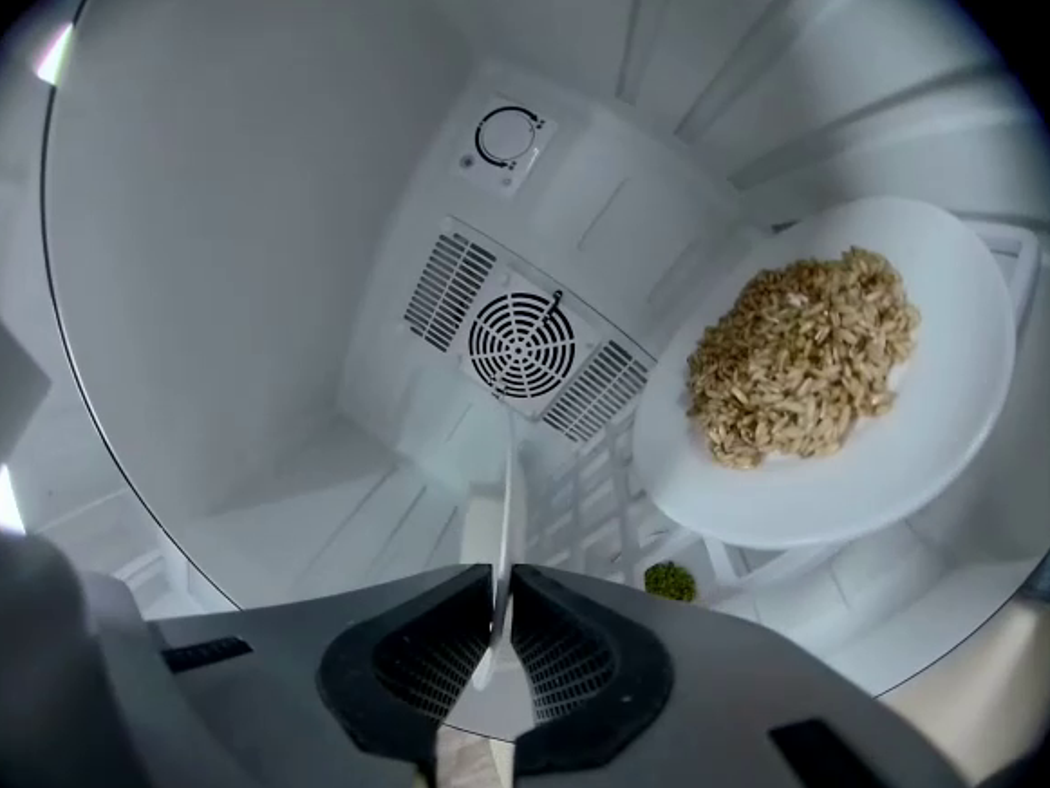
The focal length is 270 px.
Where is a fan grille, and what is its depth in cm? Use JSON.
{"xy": [521, 342], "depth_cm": 19.4}
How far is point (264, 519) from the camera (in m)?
0.174
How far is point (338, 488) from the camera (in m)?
0.229
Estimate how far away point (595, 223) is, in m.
0.148
